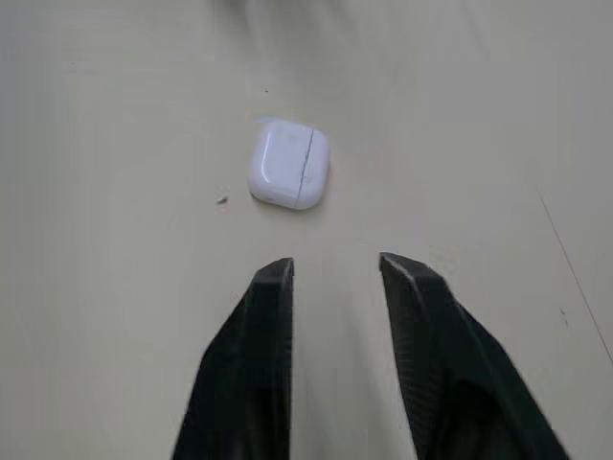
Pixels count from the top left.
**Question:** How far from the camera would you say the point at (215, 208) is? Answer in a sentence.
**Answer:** In camera coordinates, the point at (215, 208) has a depth of 8.1 inches.

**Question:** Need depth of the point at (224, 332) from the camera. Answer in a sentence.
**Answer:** From the look of it, the point at (224, 332) is 2.7 inches from the camera.

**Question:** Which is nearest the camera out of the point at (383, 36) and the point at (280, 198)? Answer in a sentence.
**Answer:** Out of the point at (383, 36) and the point at (280, 198), closest to the camera is the point at (280, 198).

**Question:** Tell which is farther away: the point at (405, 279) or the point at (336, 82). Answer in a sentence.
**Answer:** From the camera's viewpoint, the farther of the point at (405, 279) and the point at (336, 82) is the point at (336, 82).

